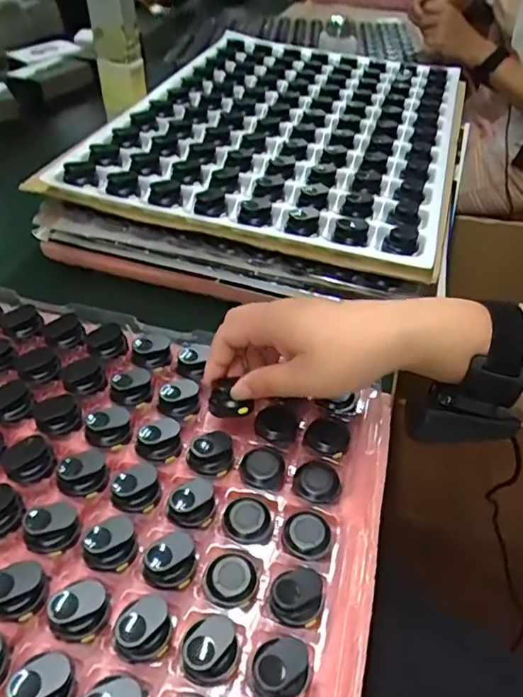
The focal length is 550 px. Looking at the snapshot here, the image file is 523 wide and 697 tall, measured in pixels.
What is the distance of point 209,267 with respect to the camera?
48.2 centimetres

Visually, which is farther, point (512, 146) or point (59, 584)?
point (512, 146)

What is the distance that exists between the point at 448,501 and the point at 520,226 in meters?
0.425

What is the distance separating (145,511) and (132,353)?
0.131 meters

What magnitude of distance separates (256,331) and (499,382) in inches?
5.86

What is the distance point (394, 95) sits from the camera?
66.7 centimetres

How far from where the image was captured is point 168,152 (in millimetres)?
547

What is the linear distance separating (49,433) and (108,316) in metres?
0.116

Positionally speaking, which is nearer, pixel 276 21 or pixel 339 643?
pixel 339 643

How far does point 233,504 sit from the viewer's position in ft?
1.098

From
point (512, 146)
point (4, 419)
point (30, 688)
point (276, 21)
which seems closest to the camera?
point (30, 688)

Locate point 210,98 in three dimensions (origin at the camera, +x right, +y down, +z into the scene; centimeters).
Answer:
(-6.1, -29.4, 64.3)

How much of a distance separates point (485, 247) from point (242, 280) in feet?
1.788

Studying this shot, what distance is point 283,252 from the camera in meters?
0.460

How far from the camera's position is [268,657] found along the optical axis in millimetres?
267

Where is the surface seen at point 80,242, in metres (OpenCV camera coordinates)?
(-0.169, -0.099, 0.511)

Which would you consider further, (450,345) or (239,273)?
(239,273)

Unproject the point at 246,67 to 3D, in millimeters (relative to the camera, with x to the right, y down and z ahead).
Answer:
(-19, -374, 726)

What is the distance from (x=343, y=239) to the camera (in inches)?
17.72

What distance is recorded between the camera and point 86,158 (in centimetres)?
51.6

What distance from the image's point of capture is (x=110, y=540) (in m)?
0.307

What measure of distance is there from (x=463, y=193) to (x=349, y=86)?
0.535m

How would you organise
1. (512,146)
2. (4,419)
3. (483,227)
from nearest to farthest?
(4,419)
(483,227)
(512,146)
